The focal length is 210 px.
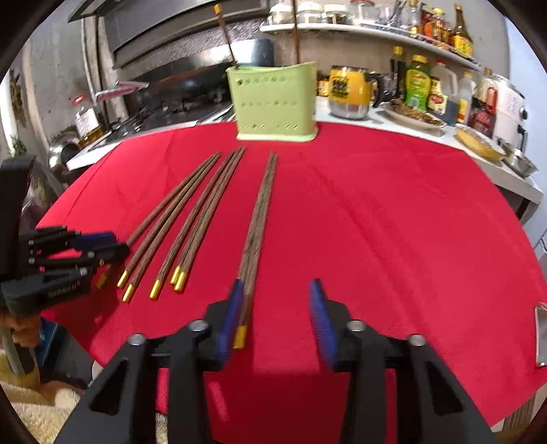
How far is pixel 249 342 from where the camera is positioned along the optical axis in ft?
0.400

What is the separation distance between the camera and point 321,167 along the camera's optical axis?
260mm

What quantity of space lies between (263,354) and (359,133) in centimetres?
38.9

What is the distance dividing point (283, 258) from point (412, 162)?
267 millimetres

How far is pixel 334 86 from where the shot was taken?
14.93 inches

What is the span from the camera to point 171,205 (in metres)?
0.226

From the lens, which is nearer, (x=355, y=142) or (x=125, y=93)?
(x=355, y=142)

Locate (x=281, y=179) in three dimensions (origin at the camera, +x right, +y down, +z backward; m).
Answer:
(0.007, -0.065, -0.246)

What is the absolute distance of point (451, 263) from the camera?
0.469 ft

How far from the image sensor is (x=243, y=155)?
301 mm

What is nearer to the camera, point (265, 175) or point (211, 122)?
point (265, 175)

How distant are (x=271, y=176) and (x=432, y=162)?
0.278 meters

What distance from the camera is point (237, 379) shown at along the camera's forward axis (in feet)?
0.343

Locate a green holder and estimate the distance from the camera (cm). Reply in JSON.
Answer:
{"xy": [273, 106], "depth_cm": 29.2}

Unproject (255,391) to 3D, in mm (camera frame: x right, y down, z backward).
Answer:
(-12, 94, -99)

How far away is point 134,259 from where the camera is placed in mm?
170

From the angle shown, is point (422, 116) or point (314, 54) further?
point (314, 54)

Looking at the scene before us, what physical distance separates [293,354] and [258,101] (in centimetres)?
33.9
